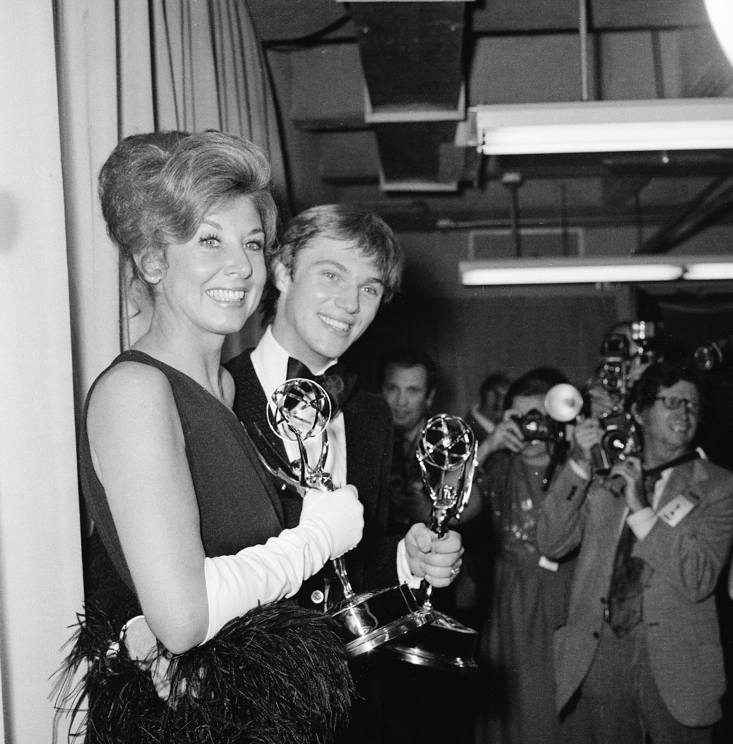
Estimate depth: the white elbow-length glove at (284, 557). [m]
1.51
Is it the camera at (628, 354) or the emmy statuette at (356, 609) that's farther from the camera?
camera
distance from camera to the black bow tie in m?
1.95
Give me the depth of point (540, 5). [m]
3.04
What's the camera's distance to point (63, 639) in m?
1.66
